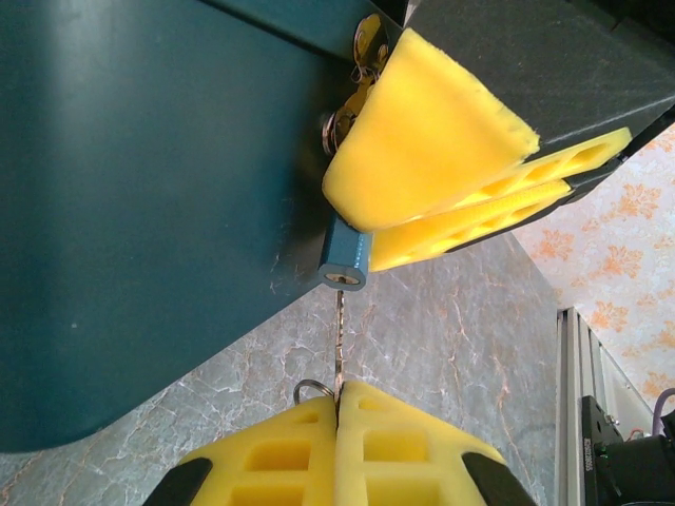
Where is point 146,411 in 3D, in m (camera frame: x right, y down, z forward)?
(-0.072, 0.061, 0.160)

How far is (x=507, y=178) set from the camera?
8.2 centimetres

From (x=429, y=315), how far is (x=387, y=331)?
65 millimetres

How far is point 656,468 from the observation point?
377mm

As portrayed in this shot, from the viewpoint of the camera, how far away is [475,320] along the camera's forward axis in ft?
1.304

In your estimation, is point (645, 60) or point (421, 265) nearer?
point (645, 60)

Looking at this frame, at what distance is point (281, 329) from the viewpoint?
227 mm

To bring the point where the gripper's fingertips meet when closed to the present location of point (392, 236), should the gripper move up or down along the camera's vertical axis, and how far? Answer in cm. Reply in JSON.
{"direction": "up", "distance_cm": 3.9}

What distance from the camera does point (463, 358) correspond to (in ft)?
1.136

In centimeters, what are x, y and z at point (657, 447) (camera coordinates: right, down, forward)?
(30.6, 18.2, 38.8)

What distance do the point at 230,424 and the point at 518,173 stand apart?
0.157 m

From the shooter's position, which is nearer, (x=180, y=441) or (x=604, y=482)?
(x=180, y=441)

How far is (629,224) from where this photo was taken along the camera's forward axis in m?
0.595

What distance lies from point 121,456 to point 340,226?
124mm

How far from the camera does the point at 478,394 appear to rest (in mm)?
334

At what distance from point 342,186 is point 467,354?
310mm

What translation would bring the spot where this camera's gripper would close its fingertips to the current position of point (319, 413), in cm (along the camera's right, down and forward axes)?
(-0.4, -0.4, -1.3)

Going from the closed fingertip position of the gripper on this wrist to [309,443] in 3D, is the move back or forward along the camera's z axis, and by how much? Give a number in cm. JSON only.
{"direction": "back", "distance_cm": 2.4}

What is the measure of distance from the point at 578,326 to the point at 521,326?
9.19 inches

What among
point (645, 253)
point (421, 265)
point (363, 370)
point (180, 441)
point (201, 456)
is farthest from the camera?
point (645, 253)

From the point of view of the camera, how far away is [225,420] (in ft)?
0.588

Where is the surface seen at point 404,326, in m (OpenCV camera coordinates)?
(0.054, 0.054, 0.311)

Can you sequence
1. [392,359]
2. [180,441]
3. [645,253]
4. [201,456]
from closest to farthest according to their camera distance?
[201,456] → [180,441] → [392,359] → [645,253]

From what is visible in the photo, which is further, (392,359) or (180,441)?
(392,359)

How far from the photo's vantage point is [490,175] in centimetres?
7.5

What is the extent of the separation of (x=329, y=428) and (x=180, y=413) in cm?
11.7

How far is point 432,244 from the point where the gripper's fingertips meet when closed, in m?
0.044
